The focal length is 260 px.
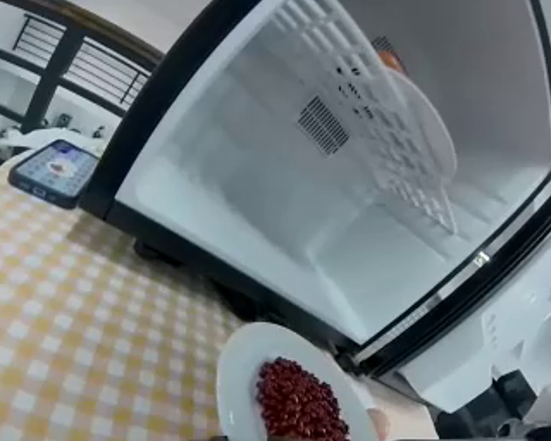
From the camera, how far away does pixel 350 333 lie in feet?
1.153

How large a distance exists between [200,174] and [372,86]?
25.5 centimetres

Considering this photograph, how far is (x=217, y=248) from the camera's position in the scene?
0.228 metres

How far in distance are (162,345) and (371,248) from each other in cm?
38.8

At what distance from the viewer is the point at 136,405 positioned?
0.371 feet

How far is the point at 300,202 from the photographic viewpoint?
0.475 metres

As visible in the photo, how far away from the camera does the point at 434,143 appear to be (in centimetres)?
27.6

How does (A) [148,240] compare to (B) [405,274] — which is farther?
(B) [405,274]

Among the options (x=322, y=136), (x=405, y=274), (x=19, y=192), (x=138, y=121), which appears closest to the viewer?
(x=138, y=121)

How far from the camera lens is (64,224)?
0.653ft

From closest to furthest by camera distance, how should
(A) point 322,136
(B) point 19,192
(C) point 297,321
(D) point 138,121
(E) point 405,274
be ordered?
(D) point 138,121, (B) point 19,192, (C) point 297,321, (E) point 405,274, (A) point 322,136

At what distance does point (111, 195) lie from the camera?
174 mm

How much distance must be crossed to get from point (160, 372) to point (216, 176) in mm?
313

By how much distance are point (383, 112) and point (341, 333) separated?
28.4 cm

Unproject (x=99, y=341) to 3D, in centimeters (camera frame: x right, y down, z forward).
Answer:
(-11.5, 7.2, 13.2)

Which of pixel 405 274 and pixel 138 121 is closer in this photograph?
pixel 138 121

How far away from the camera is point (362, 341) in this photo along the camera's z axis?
0.367 meters

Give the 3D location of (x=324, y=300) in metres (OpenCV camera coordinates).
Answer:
(0.073, 0.112, 0.361)

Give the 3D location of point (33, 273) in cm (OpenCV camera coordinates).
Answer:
(-16.8, 2.4, 13.7)

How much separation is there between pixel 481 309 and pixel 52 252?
51.4 centimetres

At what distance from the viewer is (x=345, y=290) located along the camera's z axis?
0.440 meters

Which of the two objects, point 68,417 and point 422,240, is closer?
point 68,417

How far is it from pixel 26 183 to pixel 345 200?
0.474 metres
